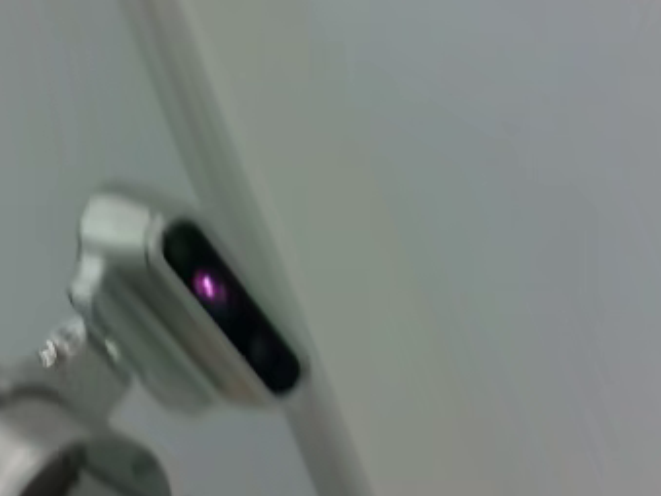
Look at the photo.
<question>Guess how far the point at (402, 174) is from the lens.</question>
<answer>834 mm</answer>
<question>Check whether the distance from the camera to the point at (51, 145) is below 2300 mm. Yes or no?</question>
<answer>yes</answer>
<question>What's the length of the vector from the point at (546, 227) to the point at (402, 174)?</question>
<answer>161 mm</answer>
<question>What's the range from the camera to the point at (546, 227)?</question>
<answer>697 mm</answer>
